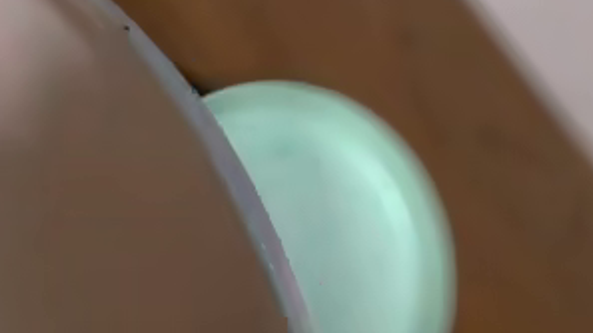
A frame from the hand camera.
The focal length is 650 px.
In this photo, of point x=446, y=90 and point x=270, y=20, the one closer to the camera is point x=270, y=20.
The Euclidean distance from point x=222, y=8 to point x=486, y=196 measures 25.9 cm.
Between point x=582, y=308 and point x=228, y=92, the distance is 39.0 cm.
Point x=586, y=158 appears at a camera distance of 62.8 cm.
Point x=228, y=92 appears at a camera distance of 37.7 cm.
